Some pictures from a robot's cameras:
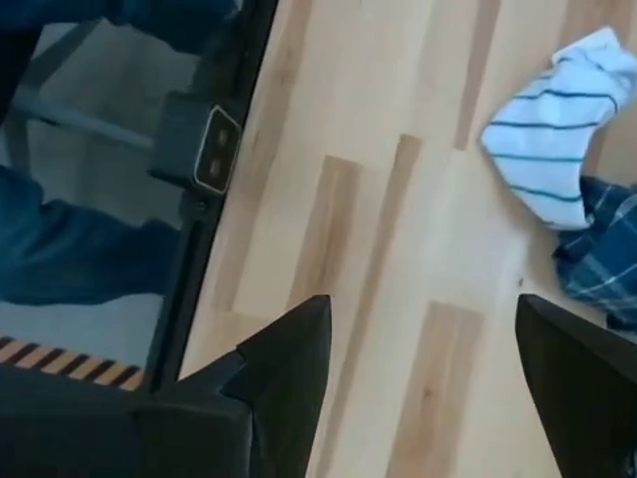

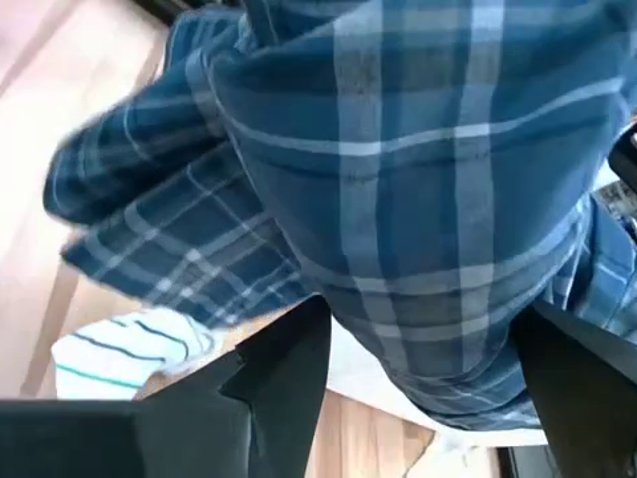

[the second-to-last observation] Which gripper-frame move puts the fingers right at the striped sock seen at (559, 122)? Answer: The striped sock seen at (559, 122) is 9.0 centimeters to the right, 3.3 centimeters up and 15.4 centimeters forward.
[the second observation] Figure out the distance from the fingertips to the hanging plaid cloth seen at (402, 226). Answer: The hanging plaid cloth seen at (402, 226) is 3.9 centimeters away.
